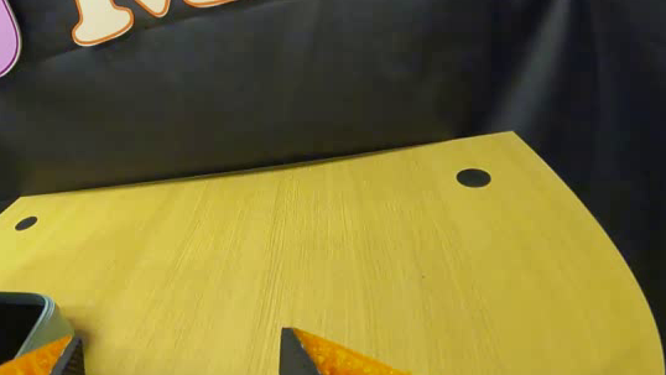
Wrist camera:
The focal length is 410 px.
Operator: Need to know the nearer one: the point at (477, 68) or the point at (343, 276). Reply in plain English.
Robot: The point at (343, 276) is nearer.
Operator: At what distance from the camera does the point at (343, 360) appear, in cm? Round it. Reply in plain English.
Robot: 13 centimeters.
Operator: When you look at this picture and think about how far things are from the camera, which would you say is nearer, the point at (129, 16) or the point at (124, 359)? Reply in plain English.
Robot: I'd say the point at (124, 359).
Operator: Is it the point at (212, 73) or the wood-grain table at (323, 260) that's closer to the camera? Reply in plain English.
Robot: The wood-grain table at (323, 260), I think.
